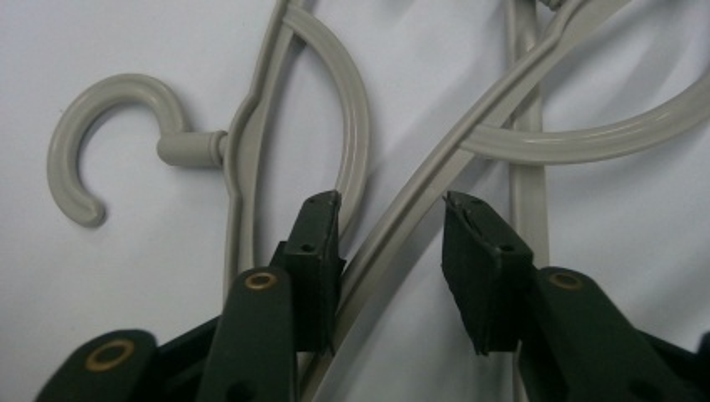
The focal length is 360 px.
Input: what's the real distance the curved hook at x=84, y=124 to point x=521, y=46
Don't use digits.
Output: seventeen centimetres
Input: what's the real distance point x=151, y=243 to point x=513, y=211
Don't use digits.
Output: thirteen centimetres
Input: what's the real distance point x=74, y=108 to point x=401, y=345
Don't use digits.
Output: sixteen centimetres
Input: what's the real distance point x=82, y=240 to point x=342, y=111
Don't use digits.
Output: eleven centimetres
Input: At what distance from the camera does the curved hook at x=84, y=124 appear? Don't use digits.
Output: fifteen centimetres
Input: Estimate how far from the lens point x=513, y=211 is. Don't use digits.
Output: ten centimetres
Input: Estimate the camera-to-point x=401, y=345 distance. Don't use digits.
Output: twelve centimetres
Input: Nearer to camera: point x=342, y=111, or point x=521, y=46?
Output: point x=521, y=46
